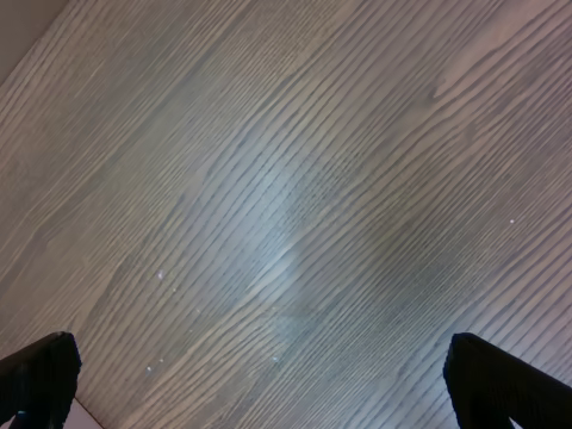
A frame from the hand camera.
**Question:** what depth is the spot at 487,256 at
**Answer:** 388 mm.

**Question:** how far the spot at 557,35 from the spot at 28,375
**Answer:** 481 mm.

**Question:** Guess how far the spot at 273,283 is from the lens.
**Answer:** 405 mm.

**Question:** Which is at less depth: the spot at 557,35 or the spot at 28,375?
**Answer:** The spot at 28,375.

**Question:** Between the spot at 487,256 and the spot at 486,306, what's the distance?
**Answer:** 49 mm.

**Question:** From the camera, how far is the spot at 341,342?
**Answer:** 399 mm.

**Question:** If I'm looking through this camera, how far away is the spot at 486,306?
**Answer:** 389 mm.

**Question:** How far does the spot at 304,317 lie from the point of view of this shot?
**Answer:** 402 mm.

